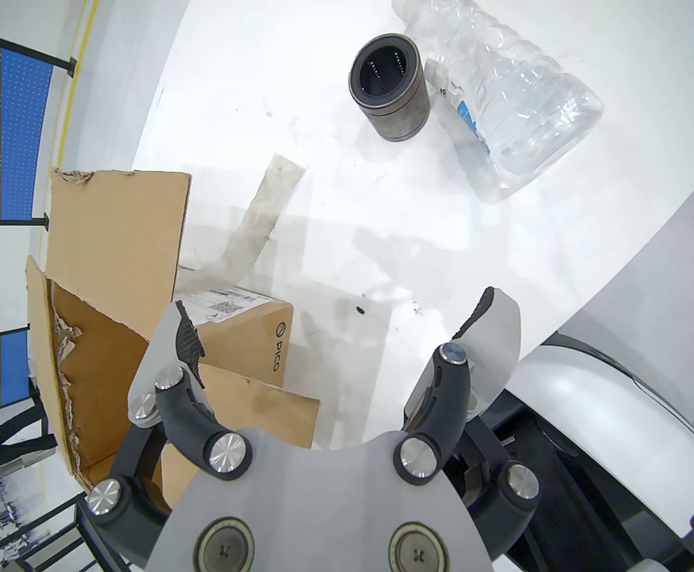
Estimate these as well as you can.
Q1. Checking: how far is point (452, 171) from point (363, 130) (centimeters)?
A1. 10 centimeters

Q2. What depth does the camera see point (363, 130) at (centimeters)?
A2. 26 centimeters

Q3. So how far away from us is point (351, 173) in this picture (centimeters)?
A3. 27 centimeters

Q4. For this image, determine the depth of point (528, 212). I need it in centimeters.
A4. 20 centimeters

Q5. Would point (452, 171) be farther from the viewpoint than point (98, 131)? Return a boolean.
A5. false

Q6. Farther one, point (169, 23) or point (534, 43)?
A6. point (169, 23)

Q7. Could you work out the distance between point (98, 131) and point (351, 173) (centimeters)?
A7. 228 centimeters

